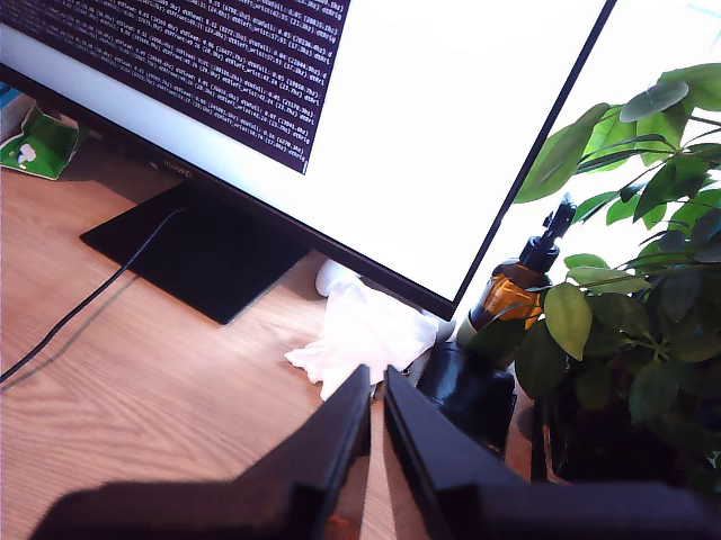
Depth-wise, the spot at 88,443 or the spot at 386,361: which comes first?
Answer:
The spot at 88,443.
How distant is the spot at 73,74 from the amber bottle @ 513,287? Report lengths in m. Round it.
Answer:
0.46 meters.
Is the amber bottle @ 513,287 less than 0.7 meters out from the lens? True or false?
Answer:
True.
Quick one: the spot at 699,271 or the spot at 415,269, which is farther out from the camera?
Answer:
The spot at 415,269.
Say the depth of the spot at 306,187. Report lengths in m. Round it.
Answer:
0.42 meters.
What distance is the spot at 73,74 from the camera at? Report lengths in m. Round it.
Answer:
0.48 meters.
